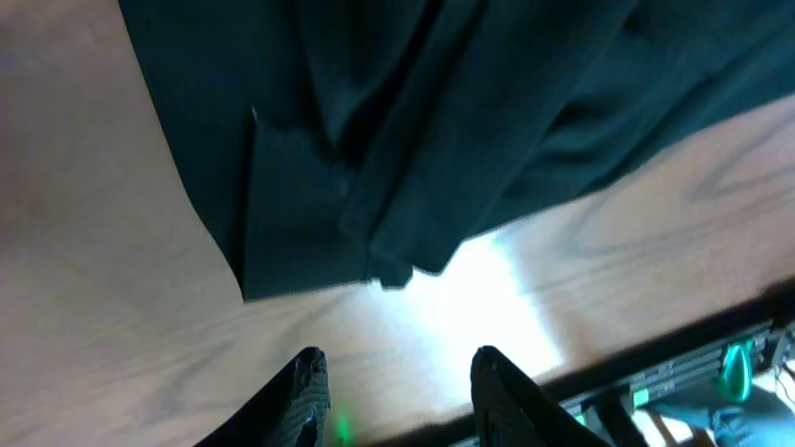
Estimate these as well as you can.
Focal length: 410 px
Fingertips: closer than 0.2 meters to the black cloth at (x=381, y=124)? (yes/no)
Yes
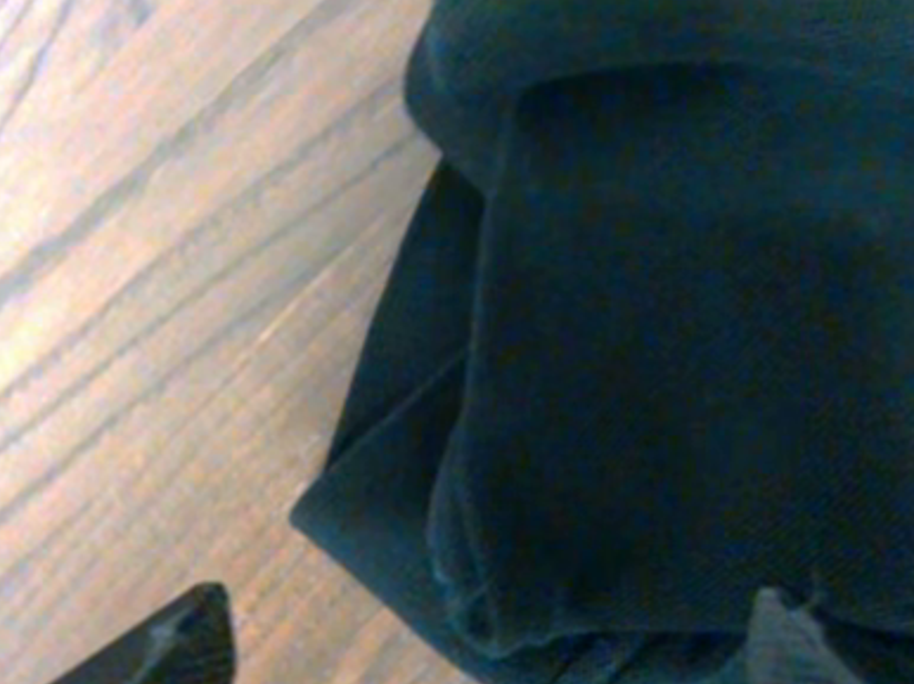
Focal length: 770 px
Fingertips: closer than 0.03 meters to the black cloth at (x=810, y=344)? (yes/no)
No
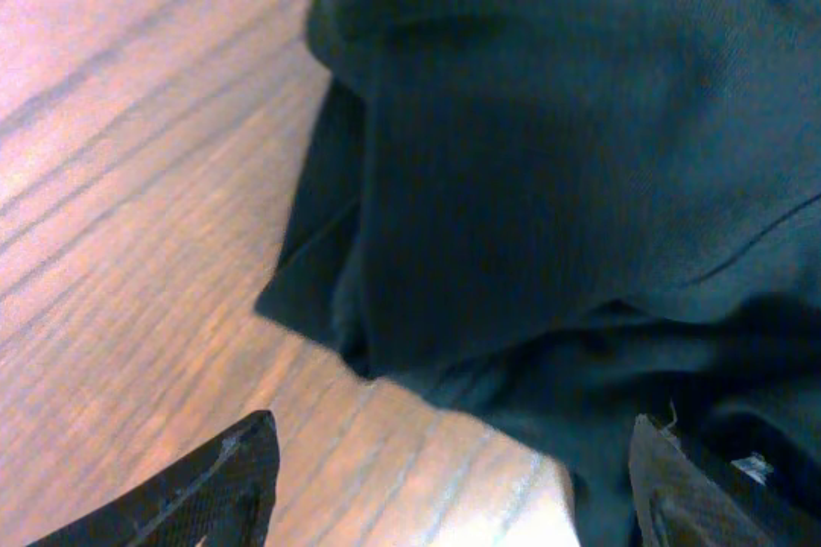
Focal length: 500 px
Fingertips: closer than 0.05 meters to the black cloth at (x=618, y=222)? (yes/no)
No
